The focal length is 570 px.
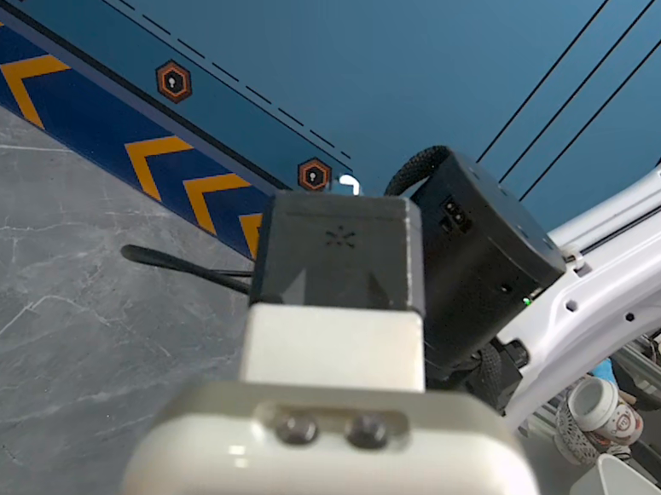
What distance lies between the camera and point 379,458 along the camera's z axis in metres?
0.063

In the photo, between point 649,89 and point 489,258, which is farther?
point 649,89

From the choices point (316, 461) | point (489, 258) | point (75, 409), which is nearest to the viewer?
point (316, 461)

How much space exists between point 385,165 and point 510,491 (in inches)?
25.90

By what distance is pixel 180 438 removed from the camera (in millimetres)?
64

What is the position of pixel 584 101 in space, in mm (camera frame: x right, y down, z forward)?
(280, -149, 643)

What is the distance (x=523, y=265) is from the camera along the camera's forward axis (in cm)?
19.6

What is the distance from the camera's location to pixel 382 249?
3.98 inches

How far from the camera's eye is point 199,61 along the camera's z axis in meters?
0.670

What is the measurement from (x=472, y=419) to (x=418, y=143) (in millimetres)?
641

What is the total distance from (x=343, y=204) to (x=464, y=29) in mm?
573

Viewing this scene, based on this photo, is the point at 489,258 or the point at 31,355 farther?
the point at 31,355

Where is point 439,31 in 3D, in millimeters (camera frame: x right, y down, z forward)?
(116, -215, 626)

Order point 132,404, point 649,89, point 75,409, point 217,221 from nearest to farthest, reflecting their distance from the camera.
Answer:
point 75,409, point 132,404, point 649,89, point 217,221

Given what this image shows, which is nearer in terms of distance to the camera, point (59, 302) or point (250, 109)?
point (59, 302)

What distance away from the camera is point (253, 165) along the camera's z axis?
72.5 centimetres

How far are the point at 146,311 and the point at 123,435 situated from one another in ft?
0.436

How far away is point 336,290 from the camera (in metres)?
0.097

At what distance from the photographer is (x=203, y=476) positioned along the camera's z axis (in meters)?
0.062

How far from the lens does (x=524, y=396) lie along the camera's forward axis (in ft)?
1.188

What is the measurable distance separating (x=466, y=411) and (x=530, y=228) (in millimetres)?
158

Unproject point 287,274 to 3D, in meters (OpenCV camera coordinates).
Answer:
(-0.008, 0.005, 0.098)

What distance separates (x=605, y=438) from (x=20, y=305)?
717mm
